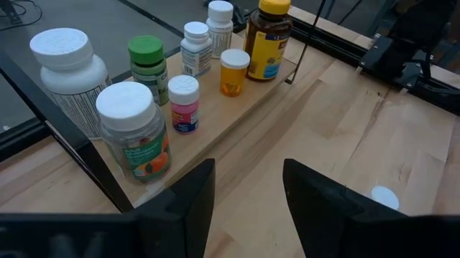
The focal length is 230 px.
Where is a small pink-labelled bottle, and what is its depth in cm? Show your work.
Location: (182, 84)
Edges: (170, 104), (198, 104)
Size in pixels = 198 - 170 = 28 px
Physical size: about 3.4 cm
Depth = focal length * physical size / size in pixels = 230 * 3.4 / 28 = 27.9 cm
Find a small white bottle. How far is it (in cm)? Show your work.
Location: (197, 42)
Edges: (181, 49), (211, 49)
Size in pixels = 211 - 181 = 30 px
Physical size: about 5.1 cm
Depth = focal length * physical size / size in pixels = 230 * 5.1 / 30 = 39.1 cm
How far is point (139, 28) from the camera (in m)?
2.126
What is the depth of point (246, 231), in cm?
30.8
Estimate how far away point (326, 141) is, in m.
0.419
